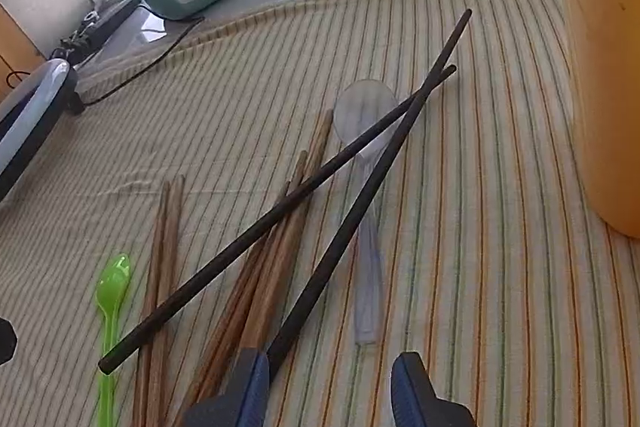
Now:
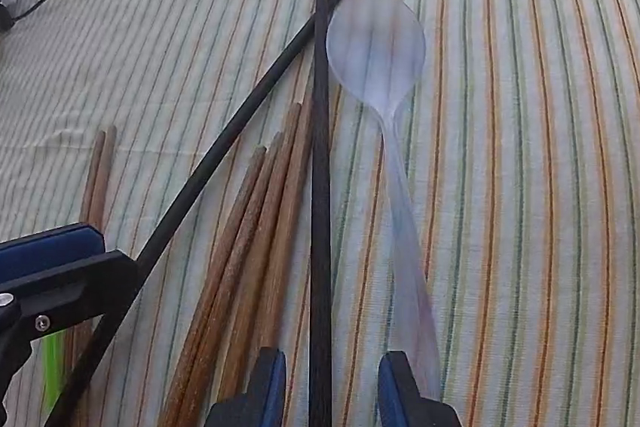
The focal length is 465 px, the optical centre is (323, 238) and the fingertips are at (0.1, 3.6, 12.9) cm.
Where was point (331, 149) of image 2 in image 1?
[334, 182]
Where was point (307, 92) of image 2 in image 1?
[318, 147]
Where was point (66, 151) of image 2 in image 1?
[136, 195]
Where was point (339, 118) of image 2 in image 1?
[338, 162]
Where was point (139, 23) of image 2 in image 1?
[196, 110]
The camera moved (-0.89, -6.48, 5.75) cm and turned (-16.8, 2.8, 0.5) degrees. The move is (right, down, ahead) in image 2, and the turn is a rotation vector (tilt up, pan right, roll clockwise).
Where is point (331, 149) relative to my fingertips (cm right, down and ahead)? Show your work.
Same point in image 1: (334, 182)
Lens distortion: small
Without the rotation = (334, 182) rotated by (16.8, -2.8, -0.5) degrees = (310, 34)
Shift in y = 34 - 149 = -115 px
Pixels from centre = 34 - 238 = -204 px
Depth = (focal length * move down - pixels from centre * move ahead) / shift = (465 * (-6.48) - (-204) * 5.75) / (-115) = (-3013.2 - (-1173)) / (-115) = -1840.2 / (-115) = 16.0 cm
Right of the camera = (x - centre x) * depth / focal length = (331 - 323) * 16.0 / 465 = 0.3 cm
Down from the camera = (y - centre y) * depth / focal length = (149 - 238) * 16.0 / 465 = -3.1 cm
From the fingertips = (right, down, depth) - fingertips = (0.3, -3.1, 16.0) - (0.1, 3.6, 12.9) = (0.2, -6.7, 3.1) cm
Is that point where the fingertips would close? no
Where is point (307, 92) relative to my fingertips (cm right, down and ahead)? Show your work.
Same point in image 1: (318, 147)
Lens distortion: small
Without the rotation = (318, 147) rotated by (16.8, -2.8, -0.5) degrees = (292, -8)
Shift in y = -8 - 92 = -100 px
Pixels from centre = -8 - 238 = -246 px
Depth = (focal length * move down - pixels from centre * move ahead) / shift = (465 * (-6.48) - (-246) * 5.75) / (-100) = (-3013.2 - (-1414.5)) / (-100) = -1598.7 / (-100) = 16.0 cm
Right of the camera ≈ -0.6 cm
Down from the camera ≈ -5.2 cm
From the fingertips = (right, down, depth) - fingertips = (-0.6, -5.2, 16.0) - (0.1, 3.6, 12.9) = (-0.7, -8.8, 3.1) cm
Is that point where the fingertips would close? no
